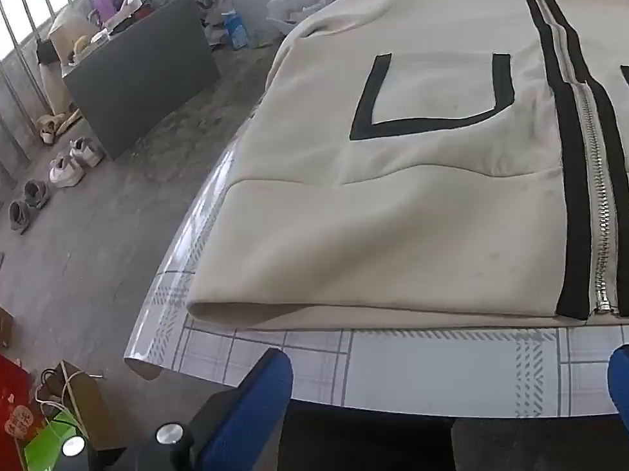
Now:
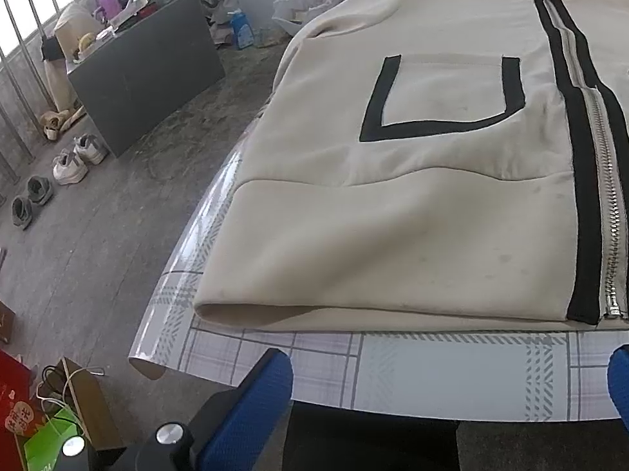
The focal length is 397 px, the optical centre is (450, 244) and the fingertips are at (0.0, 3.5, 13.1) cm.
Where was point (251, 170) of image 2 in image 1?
[243, 170]
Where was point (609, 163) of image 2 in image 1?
[598, 157]
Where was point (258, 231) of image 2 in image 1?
[250, 231]
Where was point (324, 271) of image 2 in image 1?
[316, 269]
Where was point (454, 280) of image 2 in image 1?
[444, 277]
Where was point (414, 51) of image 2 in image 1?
[405, 50]
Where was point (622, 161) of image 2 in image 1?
[612, 156]
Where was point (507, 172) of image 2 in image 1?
[497, 169]
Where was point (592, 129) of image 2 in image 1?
[582, 124]
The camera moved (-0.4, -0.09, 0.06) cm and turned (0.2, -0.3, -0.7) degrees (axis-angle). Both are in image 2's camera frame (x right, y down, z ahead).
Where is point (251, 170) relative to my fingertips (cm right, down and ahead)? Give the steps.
Same point in image 1: (243, 170)
Lens distortion: too large to triangulate
Depth ≈ 21.6 cm
Right of the camera ≈ -12.0 cm
Down from the camera ≈ -4.5 cm
Offset = (right, down, depth) - fingertips = (-12.0, -4.5, 21.6) - (0.0, 3.5, 13.1) = (-12.0, -8.0, 8.5) cm
Would the fingertips close on that exact spot? no
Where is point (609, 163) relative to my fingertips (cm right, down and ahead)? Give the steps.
Same point in image 1: (598, 157)
Lens distortion: too large to triangulate
Depth ≈ 20.2 cm
Right of the camera ≈ 8.7 cm
Down from the camera ≈ -4.5 cm
Offset = (right, down, depth) - fingertips = (8.7, -4.5, 20.2) - (0.0, 3.5, 13.1) = (8.7, -8.0, 7.1) cm
Would the fingertips close on that exact spot? no
